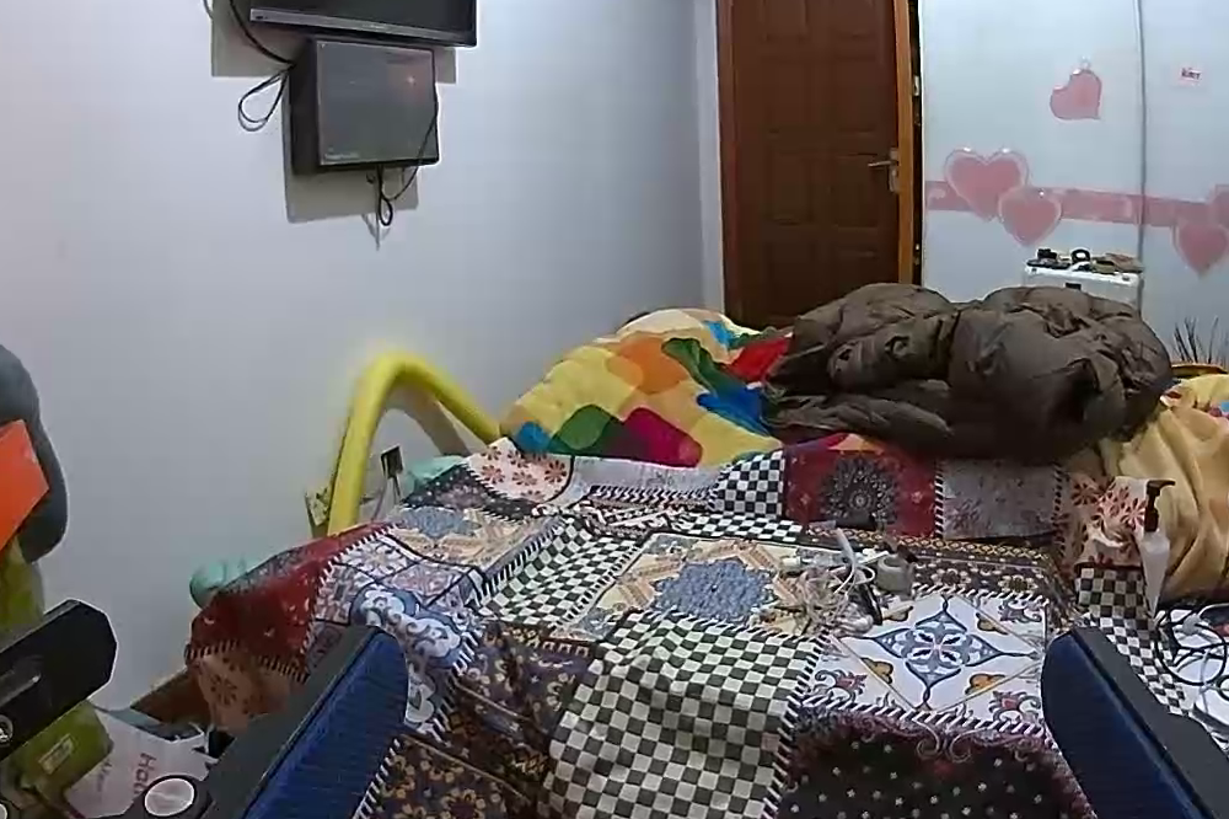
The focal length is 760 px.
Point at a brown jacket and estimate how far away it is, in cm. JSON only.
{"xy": [1016, 373], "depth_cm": 82.6}
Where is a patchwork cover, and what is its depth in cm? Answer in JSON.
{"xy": [661, 745], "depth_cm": 59.0}
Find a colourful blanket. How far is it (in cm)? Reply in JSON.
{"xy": [654, 390], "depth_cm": 122.2}
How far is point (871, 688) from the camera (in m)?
0.59
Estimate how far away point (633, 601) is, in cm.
74.3
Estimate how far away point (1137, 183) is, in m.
2.21
